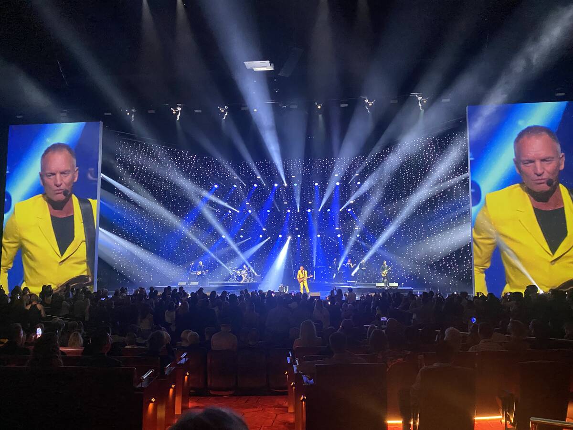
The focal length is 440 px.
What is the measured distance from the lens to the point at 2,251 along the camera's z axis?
13562mm

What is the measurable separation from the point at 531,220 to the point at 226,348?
9947 mm

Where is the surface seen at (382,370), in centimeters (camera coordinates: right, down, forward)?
(73, 118, 337)

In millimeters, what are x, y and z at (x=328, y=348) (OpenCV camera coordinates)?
(488, 1535, 5133)

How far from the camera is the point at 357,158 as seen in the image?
19.0 m

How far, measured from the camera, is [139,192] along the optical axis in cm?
1977

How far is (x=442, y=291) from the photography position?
17156mm

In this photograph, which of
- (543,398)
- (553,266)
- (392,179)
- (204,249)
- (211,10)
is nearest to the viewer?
(543,398)

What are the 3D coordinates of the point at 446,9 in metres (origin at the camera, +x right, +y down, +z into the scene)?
(3.45, -4.43, 9.57)

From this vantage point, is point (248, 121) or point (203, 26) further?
point (248, 121)

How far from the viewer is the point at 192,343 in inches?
261

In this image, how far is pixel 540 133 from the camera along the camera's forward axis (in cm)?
1273

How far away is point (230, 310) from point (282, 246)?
63.9ft

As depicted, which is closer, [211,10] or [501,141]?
[211,10]

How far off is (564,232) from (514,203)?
4.87ft

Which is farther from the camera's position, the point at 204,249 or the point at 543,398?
the point at 204,249

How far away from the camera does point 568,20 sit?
33.4ft

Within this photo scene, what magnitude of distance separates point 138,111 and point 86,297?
652 cm

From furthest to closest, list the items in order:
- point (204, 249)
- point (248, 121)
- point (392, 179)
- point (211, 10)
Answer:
point (204, 249)
point (392, 179)
point (248, 121)
point (211, 10)

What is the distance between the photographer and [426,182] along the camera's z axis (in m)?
18.0

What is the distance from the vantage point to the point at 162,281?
21.5 metres

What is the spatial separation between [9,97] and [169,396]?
11869 millimetres

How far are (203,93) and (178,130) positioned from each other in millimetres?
2792
